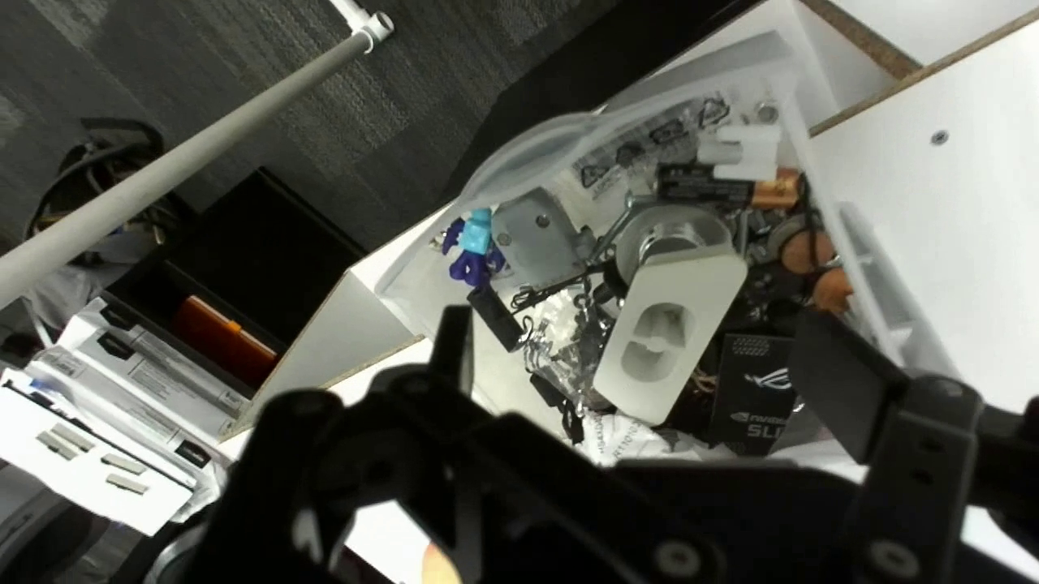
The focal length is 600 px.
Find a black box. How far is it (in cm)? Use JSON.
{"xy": [756, 396], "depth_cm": 25.2}
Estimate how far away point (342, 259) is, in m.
1.34
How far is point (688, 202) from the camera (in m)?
0.22
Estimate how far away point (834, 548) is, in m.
0.07
